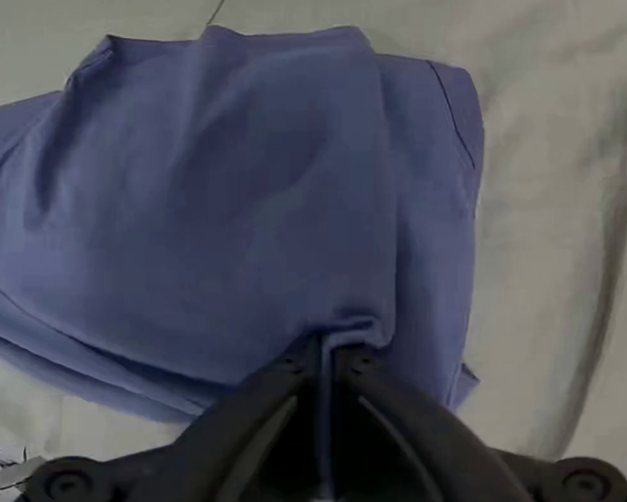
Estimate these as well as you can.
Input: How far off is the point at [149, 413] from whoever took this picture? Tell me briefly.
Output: Approximately 6 inches.
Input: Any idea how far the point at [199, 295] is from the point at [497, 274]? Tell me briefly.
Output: About 5 inches.
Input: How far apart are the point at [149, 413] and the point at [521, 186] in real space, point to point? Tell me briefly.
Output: 7 inches or so.
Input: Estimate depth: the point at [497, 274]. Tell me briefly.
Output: 5 inches, roughly.
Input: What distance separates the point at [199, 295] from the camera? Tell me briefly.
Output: 6 inches from the camera.
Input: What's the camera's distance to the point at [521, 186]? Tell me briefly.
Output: About 5 inches.
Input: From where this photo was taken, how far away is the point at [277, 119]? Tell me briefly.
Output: 6 inches.
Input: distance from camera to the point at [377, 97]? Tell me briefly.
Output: About 6 inches.
